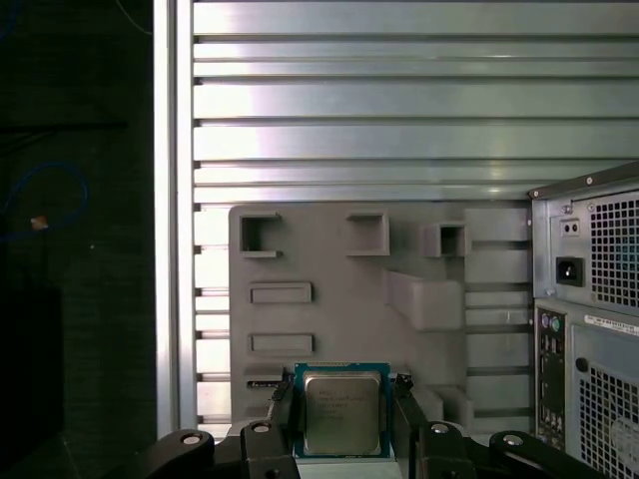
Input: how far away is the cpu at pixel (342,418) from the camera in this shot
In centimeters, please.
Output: Somewhere near 15.0 cm.
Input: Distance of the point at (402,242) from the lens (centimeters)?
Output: It's about 36.7 cm away.
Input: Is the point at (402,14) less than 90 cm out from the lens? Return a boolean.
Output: true
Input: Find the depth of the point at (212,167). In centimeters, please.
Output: It's 37.5 cm away.
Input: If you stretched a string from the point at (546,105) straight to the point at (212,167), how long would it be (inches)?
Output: I get 12.8 in.
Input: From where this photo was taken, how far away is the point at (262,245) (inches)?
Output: 14.4 in or so.
